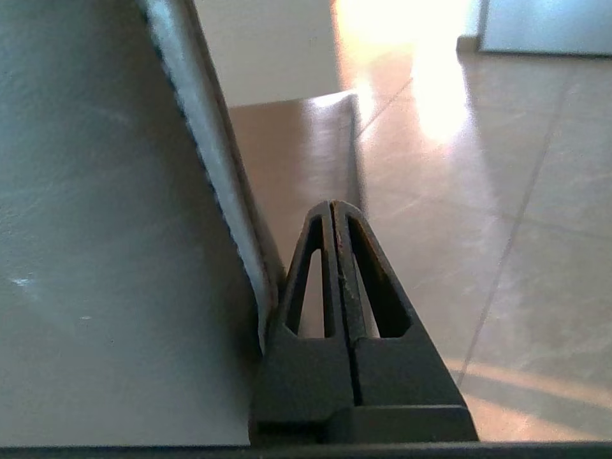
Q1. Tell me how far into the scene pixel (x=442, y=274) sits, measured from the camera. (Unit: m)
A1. 0.996m

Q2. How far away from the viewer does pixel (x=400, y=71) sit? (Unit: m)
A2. 2.004m

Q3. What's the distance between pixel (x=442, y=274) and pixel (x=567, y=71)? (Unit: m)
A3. 1.334m

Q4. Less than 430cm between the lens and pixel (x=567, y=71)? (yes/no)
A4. Yes

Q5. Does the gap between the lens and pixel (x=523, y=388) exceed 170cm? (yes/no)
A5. No

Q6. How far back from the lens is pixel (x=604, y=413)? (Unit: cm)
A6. 70.7cm

